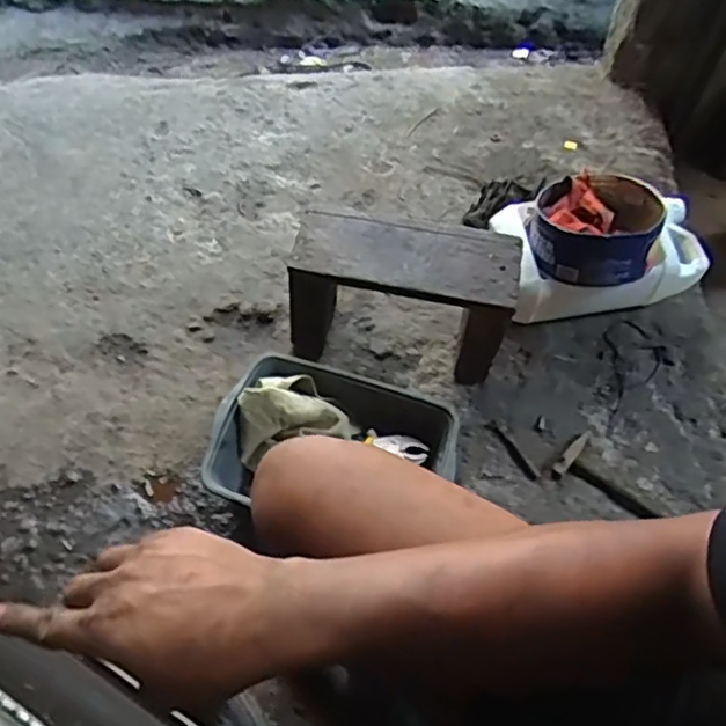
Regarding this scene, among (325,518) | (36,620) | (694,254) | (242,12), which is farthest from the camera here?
(242,12)

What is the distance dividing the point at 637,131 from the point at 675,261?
375 mm

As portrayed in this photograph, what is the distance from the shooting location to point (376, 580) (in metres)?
0.36

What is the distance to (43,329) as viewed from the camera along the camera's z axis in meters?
1.14

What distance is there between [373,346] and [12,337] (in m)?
0.59

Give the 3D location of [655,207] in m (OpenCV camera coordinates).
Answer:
(0.423, -0.220, 1.071)

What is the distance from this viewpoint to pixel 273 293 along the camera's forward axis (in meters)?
1.17

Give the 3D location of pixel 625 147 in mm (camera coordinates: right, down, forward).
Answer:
(467, -379, 1327)

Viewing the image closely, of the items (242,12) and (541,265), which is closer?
(541,265)

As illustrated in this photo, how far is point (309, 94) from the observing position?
1442 mm

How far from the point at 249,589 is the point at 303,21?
1.60 metres

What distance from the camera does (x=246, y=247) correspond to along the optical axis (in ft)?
4.02

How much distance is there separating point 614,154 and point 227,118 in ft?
2.38

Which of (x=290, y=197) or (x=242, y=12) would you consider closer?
(x=290, y=197)

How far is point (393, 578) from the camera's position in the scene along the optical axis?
36.3cm

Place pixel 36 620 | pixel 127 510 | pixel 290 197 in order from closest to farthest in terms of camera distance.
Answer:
1. pixel 36 620
2. pixel 127 510
3. pixel 290 197

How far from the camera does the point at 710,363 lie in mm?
1099

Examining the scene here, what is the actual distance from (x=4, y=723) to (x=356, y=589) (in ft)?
0.60

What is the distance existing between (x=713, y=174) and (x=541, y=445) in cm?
82.2

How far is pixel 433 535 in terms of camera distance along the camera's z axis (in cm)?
45.9

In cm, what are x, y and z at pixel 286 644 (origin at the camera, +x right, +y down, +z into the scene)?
(-3.8, 14.1, 33.9)

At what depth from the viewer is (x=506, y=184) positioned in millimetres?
1235

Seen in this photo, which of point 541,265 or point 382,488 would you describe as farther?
point 541,265
